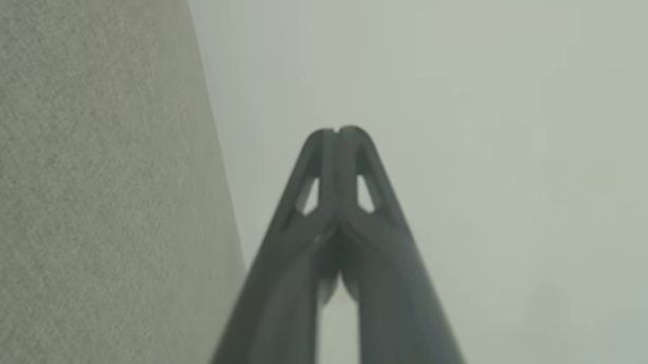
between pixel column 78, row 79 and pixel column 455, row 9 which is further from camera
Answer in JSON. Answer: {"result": "pixel column 455, row 9"}
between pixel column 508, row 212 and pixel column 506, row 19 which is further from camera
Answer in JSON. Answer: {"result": "pixel column 508, row 212"}
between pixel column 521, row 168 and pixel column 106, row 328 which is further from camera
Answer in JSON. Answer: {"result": "pixel column 521, row 168"}
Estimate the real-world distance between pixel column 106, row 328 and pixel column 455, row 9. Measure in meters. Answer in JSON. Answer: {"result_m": 0.505}
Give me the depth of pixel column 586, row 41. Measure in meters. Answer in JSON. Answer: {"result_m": 0.625}
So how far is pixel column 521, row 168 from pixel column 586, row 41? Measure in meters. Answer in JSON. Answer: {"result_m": 0.214}
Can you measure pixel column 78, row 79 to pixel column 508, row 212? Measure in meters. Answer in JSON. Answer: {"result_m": 0.711}
